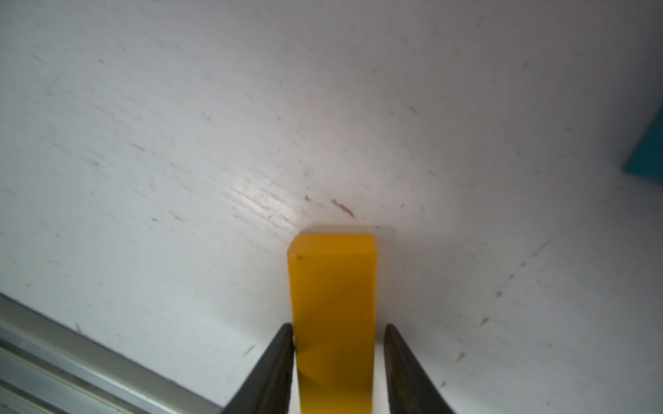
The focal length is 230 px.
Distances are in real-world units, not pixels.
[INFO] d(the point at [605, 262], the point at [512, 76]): 70 mm.
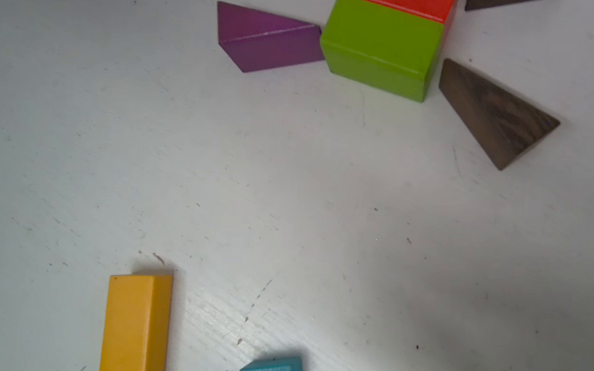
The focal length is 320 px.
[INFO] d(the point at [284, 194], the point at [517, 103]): 133 mm.
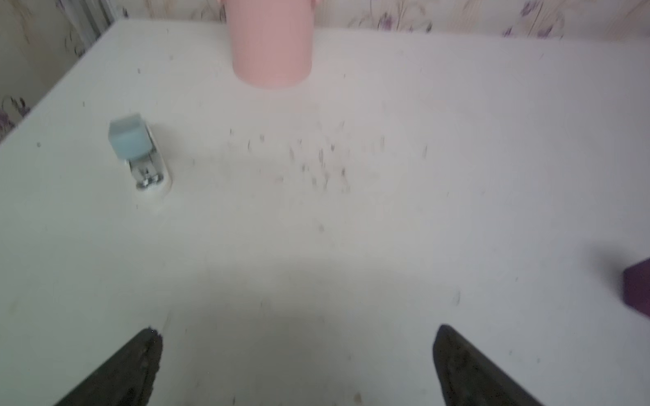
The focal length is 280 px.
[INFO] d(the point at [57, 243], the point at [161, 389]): 118 mm.
